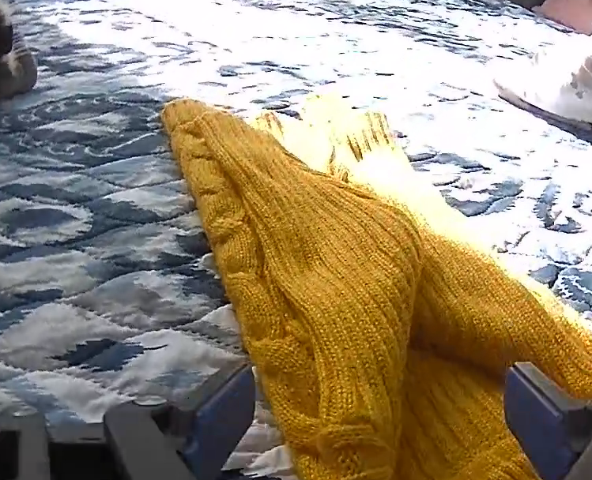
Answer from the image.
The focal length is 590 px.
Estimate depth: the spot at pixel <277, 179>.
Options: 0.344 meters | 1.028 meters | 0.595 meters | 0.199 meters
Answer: 0.344 meters
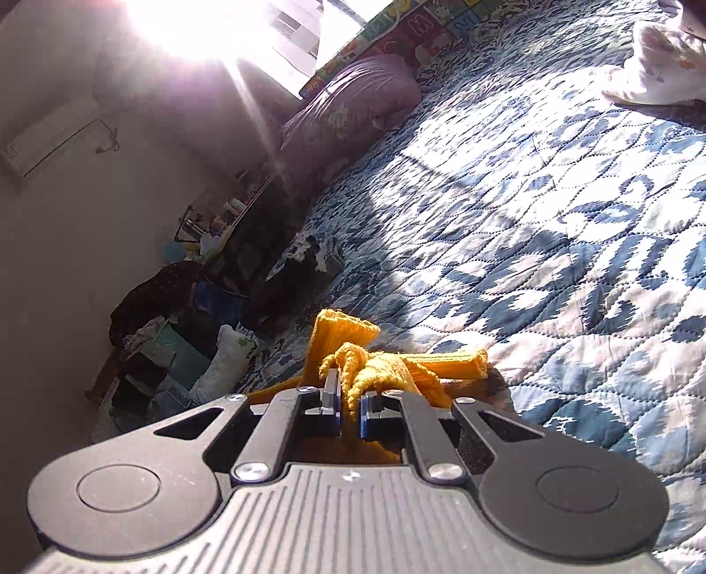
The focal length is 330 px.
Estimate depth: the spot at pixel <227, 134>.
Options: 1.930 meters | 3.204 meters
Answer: 1.930 meters
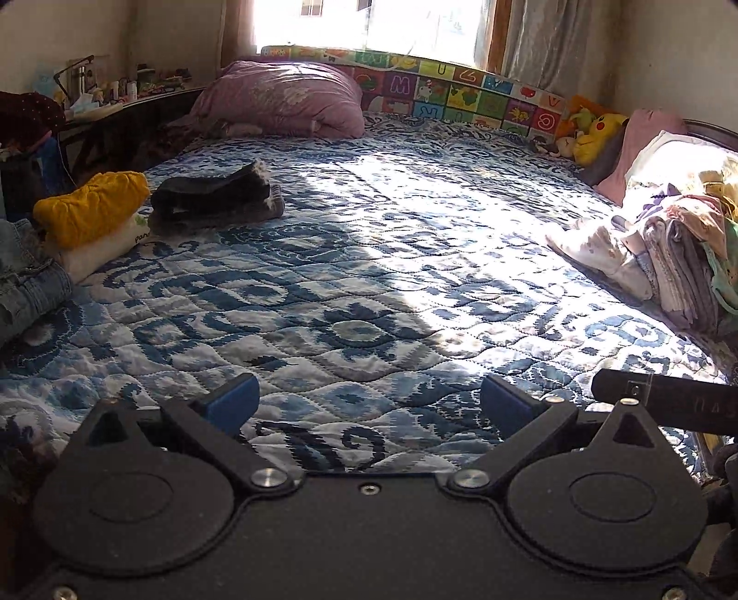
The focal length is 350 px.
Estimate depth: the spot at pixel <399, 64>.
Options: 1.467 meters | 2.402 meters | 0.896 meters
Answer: 1.467 meters
